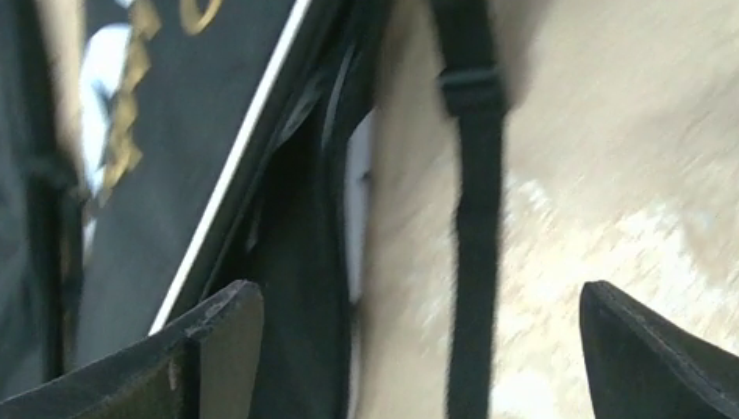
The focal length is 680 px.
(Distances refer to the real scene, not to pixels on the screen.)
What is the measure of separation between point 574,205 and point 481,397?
8.6cm

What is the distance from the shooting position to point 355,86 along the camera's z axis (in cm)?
25.9

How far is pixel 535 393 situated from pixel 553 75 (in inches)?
4.51

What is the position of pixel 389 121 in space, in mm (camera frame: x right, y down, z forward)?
(9, -35, 270)

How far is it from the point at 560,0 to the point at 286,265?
0.507 feet

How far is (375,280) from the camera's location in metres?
0.286

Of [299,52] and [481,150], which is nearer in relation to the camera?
[299,52]

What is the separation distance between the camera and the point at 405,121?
0.872ft

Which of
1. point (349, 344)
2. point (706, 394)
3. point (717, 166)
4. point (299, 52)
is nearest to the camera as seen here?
point (706, 394)

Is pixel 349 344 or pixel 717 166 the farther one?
pixel 349 344

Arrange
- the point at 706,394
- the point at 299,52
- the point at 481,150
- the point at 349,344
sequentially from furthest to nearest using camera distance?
the point at 349,344, the point at 481,150, the point at 299,52, the point at 706,394

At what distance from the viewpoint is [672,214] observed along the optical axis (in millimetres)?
206

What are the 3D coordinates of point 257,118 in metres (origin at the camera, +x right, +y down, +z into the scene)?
(-0.037, -0.031, 0.234)

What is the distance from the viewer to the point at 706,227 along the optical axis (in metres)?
0.200

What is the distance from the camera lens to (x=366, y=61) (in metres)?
0.254

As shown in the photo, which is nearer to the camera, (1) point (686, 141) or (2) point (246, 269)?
(1) point (686, 141)

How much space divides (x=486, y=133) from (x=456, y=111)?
0.013 metres

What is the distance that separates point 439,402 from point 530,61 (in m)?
0.139

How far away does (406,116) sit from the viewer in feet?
0.869

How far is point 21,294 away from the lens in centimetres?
44.4

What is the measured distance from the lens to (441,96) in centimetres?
24.5

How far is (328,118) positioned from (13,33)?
0.812 ft

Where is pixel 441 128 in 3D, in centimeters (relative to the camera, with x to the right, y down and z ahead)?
(2.8, -3.0, 25.6)
